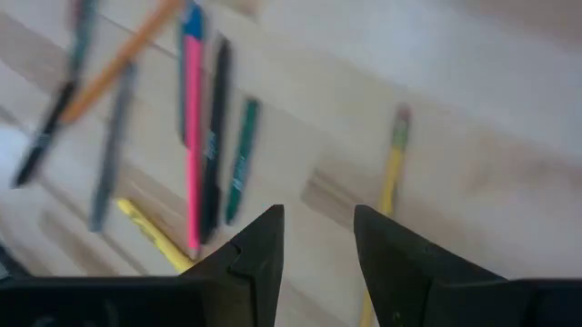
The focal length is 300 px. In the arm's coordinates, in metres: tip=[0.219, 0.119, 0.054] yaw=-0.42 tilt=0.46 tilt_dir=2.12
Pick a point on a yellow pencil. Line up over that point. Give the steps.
Yellow pencil: at (388, 186)
Spot straight below the gripper: (355, 184)
Offset right in the image ≈ 0.019 m
Offset up in the image ≈ 0.000 m
Image right, in the arm's axes = (cos(yaw), sin(yaw)) = (cos(-0.42), sin(-0.42)) = (0.913, -0.408)
Image up, in the arm's axes = (-sin(yaw), cos(yaw)) = (0.408, 0.913)
Move = offset right × image right + offset up × image up = 0.019 × (0.913, -0.408) + 0.000 × (0.408, 0.913) = (0.017, -0.008) m
Target = tip + move = (0.219, 0.119) + (0.017, -0.008) = (0.236, 0.111) m
Distance to move = √(0.017² + (-0.008)²) = 0.019 m
Already lined up (within 0.02 m)? 0.019 < 0.02, so yes
